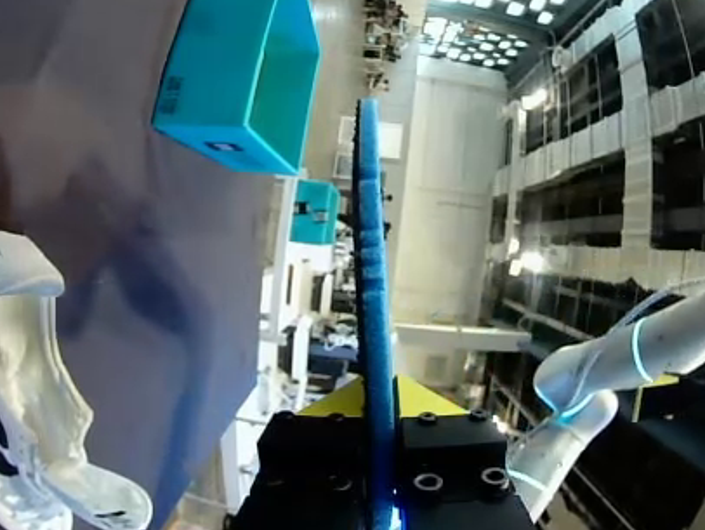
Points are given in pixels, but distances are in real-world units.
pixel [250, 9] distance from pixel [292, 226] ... 1.28m
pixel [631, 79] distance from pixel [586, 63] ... 1.45m
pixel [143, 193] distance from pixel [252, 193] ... 0.47m
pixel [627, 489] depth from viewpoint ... 3.11m
